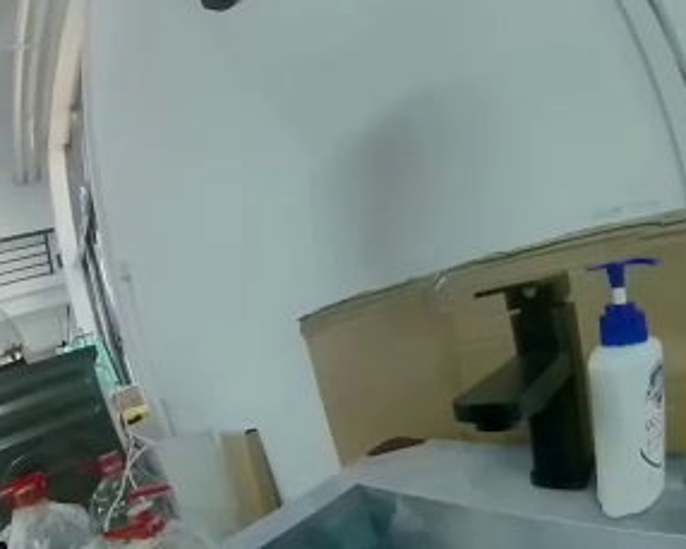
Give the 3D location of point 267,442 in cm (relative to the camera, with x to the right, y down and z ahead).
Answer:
(-20.2, 41.3, 84.4)

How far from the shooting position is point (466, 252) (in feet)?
1.355

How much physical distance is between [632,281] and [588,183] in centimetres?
10.7

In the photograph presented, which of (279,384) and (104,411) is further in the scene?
(104,411)

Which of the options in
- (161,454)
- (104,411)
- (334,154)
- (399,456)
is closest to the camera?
(399,456)

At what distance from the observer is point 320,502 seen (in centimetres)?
31.8

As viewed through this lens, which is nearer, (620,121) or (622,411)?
(622,411)

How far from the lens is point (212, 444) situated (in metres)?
1.005

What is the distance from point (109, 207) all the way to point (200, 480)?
1.510 metres

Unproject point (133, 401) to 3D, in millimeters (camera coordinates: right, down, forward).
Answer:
(-1280, 685, 1957)

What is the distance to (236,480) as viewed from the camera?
0.951 metres

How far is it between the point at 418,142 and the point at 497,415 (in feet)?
1.243

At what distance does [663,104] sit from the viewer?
258mm

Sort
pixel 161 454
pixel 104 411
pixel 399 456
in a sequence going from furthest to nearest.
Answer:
1. pixel 104 411
2. pixel 161 454
3. pixel 399 456

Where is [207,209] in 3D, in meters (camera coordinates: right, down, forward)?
(-0.328, -0.166, 0.905)

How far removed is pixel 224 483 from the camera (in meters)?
0.972

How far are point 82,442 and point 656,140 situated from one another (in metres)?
1.429

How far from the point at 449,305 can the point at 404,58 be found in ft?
1.059

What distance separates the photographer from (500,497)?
23.9 cm

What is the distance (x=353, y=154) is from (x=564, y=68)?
293 mm

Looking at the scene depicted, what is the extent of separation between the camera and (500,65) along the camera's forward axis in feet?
1.222

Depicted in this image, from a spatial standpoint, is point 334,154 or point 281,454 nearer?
point 334,154

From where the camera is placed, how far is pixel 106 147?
68.21 inches
